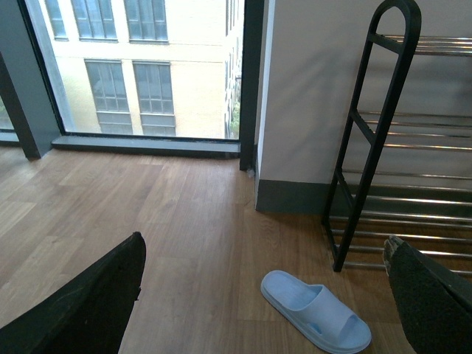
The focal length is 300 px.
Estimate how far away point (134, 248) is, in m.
0.09
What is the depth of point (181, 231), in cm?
84.5
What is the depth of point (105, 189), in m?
1.03
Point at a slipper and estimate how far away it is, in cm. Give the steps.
Position in the image: (313, 310)
Edges: (299, 330), (332, 294)
Apparent size = √((332 − 299)² + (330 − 294)²) = 49 px
True size ≈ 9.8 cm
Distance from the camera = focal length × true size / apparent size = 300 × 9.8 / 49 = 60.0 cm
